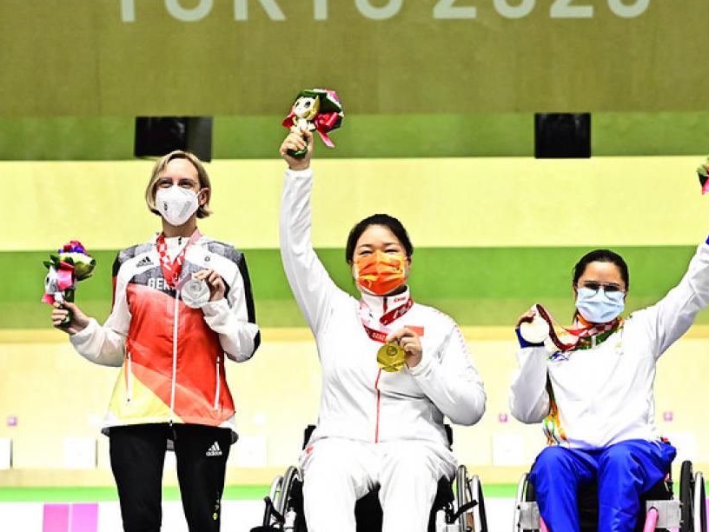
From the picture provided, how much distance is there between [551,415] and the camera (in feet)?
30.3

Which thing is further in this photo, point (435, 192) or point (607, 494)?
point (435, 192)

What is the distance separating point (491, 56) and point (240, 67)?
1.24 metres

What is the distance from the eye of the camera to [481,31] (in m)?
13.8

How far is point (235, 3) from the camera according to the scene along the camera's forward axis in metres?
13.7

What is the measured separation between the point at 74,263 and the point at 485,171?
578cm

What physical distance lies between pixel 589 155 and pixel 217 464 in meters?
6.02

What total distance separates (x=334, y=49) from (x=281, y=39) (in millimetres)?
268

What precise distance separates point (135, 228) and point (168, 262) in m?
5.74

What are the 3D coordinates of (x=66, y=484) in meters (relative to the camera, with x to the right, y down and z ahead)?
(-1.55, 1.18, 15.30)

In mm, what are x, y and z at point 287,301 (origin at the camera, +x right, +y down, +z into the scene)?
(-356, 186, 15020)

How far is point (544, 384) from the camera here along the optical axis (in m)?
9.16

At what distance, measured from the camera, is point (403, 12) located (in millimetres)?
13684

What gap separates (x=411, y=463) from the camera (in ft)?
27.0

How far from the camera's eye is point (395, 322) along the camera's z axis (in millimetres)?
9001

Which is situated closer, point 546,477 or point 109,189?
point 546,477

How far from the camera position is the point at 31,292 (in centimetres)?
1503

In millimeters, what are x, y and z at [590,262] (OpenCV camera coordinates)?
(774, -13, 9308)

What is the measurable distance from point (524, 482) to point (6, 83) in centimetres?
576

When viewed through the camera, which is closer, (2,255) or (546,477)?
(546,477)

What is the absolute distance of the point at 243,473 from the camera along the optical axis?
1512 cm
